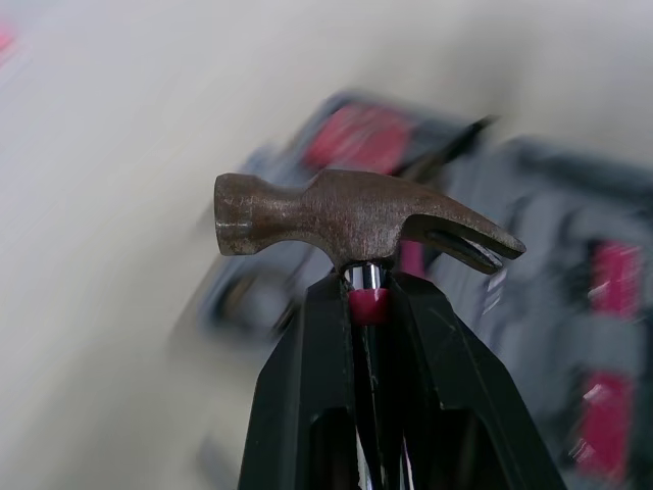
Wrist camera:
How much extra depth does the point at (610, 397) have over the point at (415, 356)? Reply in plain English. Along the viewing axis, the point at (610, 397) lies beyond the point at (415, 356) by 113 millimetres.
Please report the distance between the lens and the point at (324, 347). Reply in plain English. The camera depth at the point at (324, 347) is 67 millimetres.
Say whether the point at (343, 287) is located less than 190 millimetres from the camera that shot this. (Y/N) Y
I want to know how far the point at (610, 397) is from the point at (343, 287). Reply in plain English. The point at (610, 397) and the point at (343, 287) sit about 163 millimetres from each other.
